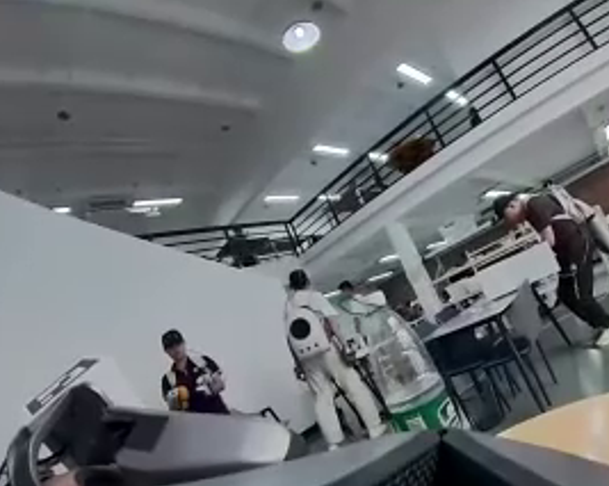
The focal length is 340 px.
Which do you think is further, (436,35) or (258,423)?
(436,35)

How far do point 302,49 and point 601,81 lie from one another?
3826mm

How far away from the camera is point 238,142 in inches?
245.86

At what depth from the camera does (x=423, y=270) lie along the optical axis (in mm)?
4944

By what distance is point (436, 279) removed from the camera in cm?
496.1

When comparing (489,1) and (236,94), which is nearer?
(489,1)

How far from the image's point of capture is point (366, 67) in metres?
4.92

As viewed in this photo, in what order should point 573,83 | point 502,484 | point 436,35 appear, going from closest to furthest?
1. point 502,484
2. point 573,83
3. point 436,35

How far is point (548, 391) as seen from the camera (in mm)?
1703

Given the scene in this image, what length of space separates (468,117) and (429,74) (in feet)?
3.95

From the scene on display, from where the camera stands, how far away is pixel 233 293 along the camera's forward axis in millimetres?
4003

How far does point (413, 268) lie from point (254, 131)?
138.47 inches

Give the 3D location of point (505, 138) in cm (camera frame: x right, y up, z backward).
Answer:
(238.3, 137.3, -368.6)

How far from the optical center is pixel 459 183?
4.42 meters

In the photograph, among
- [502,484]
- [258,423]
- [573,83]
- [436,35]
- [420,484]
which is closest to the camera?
[502,484]

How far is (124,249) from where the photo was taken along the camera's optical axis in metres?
3.37

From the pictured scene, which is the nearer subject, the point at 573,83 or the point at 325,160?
the point at 573,83

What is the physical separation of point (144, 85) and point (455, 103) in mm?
4412

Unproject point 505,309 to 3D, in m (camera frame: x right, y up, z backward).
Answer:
(1.119, -0.383, -1.708)

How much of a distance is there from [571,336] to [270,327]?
322.1cm

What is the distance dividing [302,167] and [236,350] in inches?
146.91

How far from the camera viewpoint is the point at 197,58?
485.6 cm

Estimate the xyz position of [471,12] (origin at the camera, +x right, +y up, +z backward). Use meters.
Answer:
(1.990, 3.226, -3.863)
